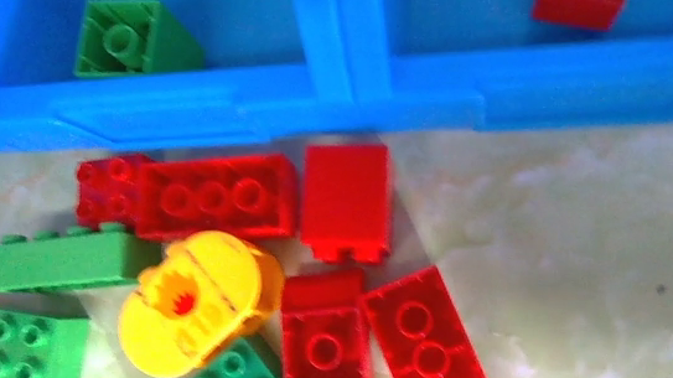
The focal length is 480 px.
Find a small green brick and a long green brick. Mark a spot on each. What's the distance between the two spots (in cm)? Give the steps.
Small green brick: pixel (84, 259), depth ≈ 19.4 cm
Long green brick: pixel (24, 350), depth ≈ 20.6 cm
Difference across the image ≈ 5.2 cm
Depth difference = 20.6 - 19.4 = 1.2 cm
Distance = sqrt(difference across the image^2 + depth difference^2) = sqrt(5.2^2 + 1.2^2) = 5.3 cm
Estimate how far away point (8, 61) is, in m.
0.188
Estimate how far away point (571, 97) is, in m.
0.159
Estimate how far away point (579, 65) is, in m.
0.148
